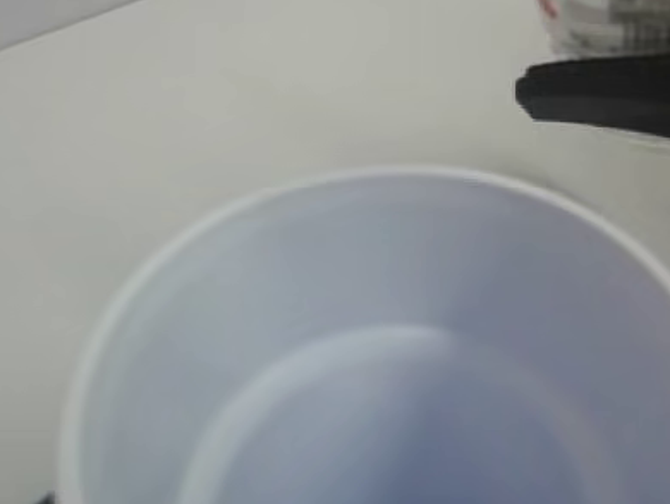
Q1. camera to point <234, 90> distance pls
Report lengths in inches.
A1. 15.2 in

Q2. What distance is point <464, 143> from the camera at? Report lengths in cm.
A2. 34.8 cm

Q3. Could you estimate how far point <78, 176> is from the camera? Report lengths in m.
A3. 0.349 m

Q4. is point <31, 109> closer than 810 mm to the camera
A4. yes

